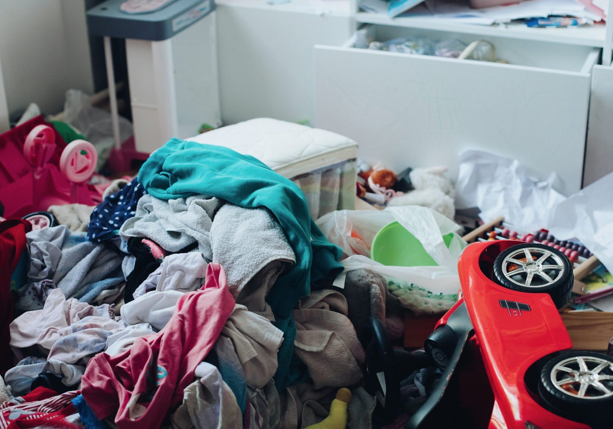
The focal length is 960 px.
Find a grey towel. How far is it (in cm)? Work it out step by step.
Pixel: (174, 222)
Opposite edges: (124, 222), (212, 221)
Size in pixels = sqrt((212 - 124)^2 + (222 - 221)^2) = 88 px
True size ≈ 20.4 cm
Depth = focal length * true size / size in pixels = 960 * 20.4 / 88 = 222.5 cm
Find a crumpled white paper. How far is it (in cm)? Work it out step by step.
Pixel: (504, 191)
Opposite edges: (459, 172), (552, 209)
Size in pixels = sqrt((552 - 459)^2 + (209 - 172)^2) = 100 px
True size ≈ 29.2 cm
Depth = focal length * true size / size in pixels = 960 * 29.2 / 100 = 280.3 cm
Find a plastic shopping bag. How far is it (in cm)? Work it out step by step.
Pixel: (401, 279)
Opposite edges: (324, 215), (459, 282)
Size in pixels = sqrt((459 - 324)^2 + (282 - 215)^2) = 151 px
True size ≈ 38.5 cm
Depth = focal length * true size / size in pixels = 960 * 38.5 / 151 = 244.8 cm
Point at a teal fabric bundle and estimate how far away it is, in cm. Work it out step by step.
Pixel: (251, 192)
Opposite edges: (175, 138), (313, 283)
Size in pixels = sqrt((313 - 175)^2 + (283 - 138)^2) = 200 px
True size ≈ 46.9 cm
Depth = focal length * true size / size in pixels = 960 * 46.9 / 200 = 225.1 cm
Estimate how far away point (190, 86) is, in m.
3.284
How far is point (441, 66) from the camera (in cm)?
274.9
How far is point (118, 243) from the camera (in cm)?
230.5
